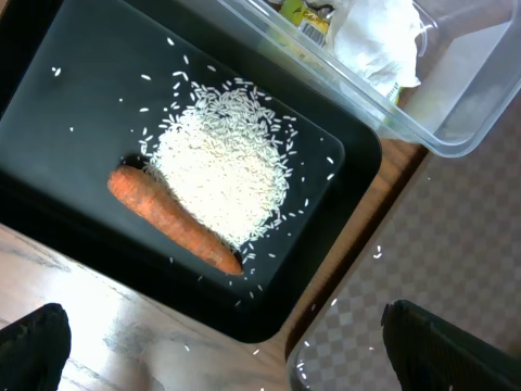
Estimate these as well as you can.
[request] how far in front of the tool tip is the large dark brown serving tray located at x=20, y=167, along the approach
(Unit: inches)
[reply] 7.0in
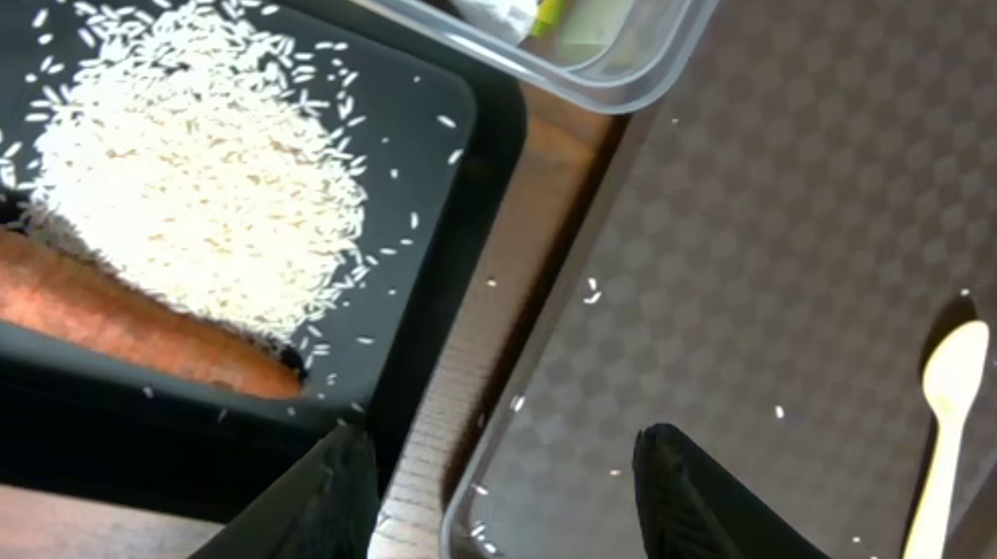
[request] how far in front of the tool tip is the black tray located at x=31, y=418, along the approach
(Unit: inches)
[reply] 4.4in
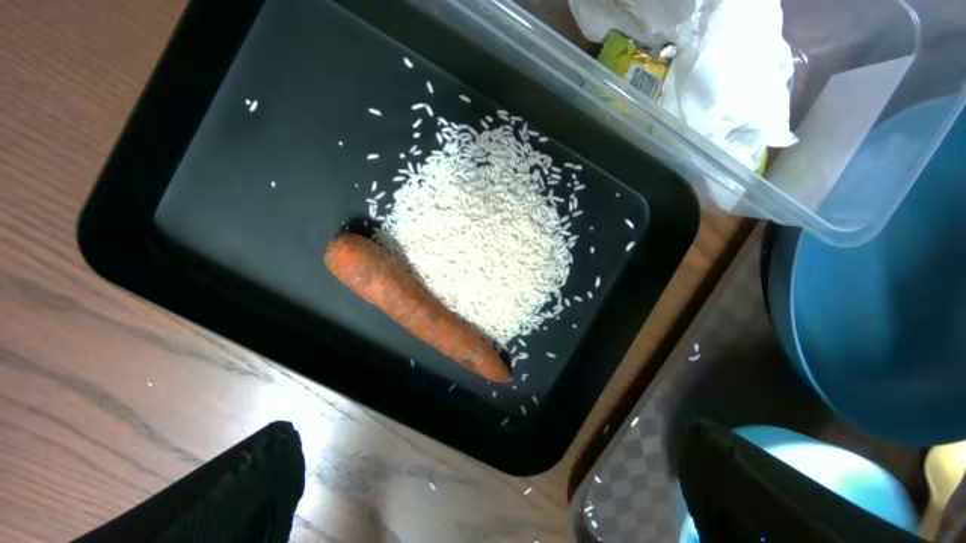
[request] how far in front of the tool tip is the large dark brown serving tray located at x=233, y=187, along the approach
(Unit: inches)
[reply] 7.5in
